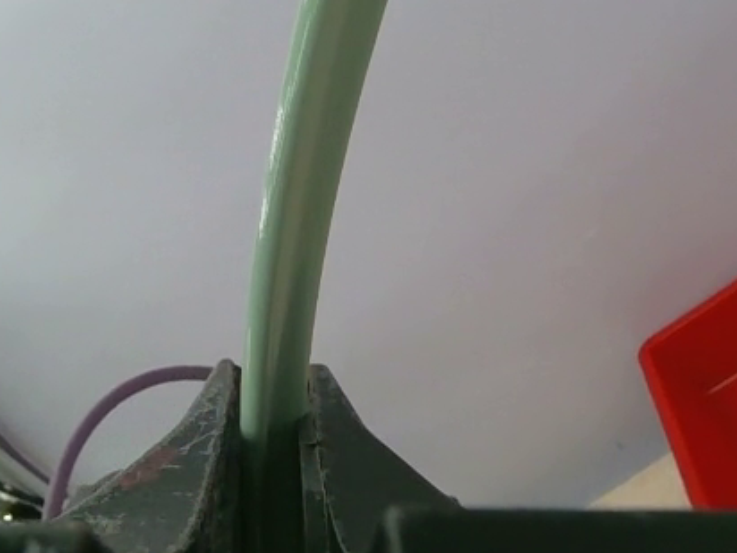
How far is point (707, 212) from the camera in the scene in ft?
2.35

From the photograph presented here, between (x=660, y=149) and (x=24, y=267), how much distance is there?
62.0cm

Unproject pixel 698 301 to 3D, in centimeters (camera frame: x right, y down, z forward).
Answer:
(30.8, 2.3, 75.3)

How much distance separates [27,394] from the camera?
0.83 meters

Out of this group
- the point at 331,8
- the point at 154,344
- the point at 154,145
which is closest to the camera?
the point at 331,8

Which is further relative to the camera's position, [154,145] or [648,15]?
[154,145]

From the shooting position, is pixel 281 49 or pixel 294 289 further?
pixel 281 49

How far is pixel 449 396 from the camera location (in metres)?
0.81

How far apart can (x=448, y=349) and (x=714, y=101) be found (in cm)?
32.7

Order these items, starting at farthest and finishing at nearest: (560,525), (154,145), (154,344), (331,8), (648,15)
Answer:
(154,344) → (154,145) → (648,15) → (331,8) → (560,525)

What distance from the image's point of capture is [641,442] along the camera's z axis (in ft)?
2.70

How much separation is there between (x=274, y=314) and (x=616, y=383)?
742mm

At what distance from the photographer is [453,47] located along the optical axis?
2.171ft

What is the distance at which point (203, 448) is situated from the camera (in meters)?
0.10

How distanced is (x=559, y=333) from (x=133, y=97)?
18.22 inches

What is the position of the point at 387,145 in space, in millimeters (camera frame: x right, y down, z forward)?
(16, -118, 700)

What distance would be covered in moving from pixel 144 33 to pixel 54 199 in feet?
0.63

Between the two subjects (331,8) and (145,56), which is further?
(145,56)

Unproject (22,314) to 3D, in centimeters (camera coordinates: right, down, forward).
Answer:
(-36.7, 4.0, 79.1)

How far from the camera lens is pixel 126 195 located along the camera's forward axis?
2.389 feet

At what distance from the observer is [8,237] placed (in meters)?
0.75

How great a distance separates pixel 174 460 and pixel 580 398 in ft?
2.48

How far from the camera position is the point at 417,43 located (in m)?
0.66
